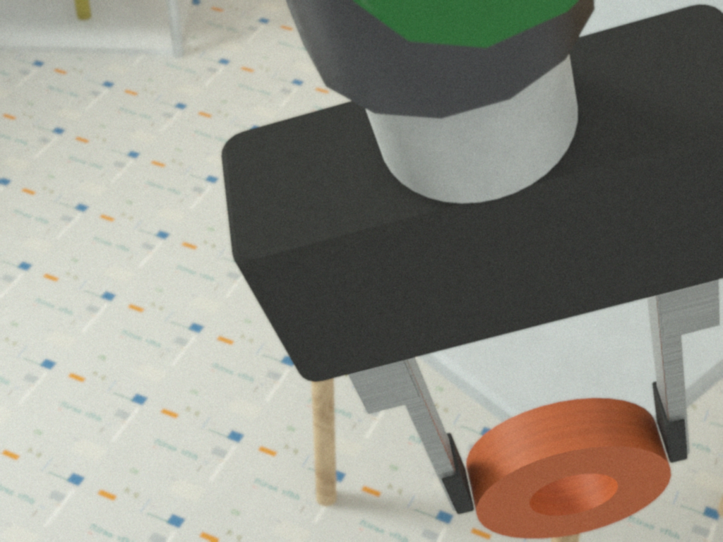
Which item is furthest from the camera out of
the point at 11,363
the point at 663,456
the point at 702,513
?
the point at 11,363

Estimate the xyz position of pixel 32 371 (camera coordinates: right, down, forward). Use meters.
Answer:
(-0.486, 0.149, 1.916)

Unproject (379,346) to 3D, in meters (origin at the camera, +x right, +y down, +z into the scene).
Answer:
(0.005, 0.020, 0.340)

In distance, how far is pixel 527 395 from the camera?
1273mm

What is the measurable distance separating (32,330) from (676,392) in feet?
5.493

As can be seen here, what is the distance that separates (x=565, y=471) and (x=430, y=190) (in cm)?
18.2

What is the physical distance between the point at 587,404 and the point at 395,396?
0.088 m

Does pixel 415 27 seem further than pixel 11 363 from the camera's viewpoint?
No

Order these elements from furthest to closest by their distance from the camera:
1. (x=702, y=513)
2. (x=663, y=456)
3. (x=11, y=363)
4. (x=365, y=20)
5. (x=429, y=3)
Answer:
(x=11, y=363)
(x=702, y=513)
(x=663, y=456)
(x=365, y=20)
(x=429, y=3)

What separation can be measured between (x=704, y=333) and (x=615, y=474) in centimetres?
92.0

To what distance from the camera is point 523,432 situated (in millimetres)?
443

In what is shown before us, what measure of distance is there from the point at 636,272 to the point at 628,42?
5.8 cm

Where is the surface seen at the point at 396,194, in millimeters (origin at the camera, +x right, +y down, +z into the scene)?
(8, -18, 305)

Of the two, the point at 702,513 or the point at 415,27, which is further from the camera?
the point at 702,513

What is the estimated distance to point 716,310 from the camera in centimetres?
37.6

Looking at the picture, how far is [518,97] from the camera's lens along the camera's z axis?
0.270m

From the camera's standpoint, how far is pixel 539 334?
52.52 inches

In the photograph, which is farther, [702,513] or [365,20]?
[702,513]

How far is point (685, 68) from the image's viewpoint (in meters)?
0.305

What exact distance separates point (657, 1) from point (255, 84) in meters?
1.165

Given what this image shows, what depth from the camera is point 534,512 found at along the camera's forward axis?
469 mm

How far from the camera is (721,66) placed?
30.3cm

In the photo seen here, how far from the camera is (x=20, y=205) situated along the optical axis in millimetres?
2191
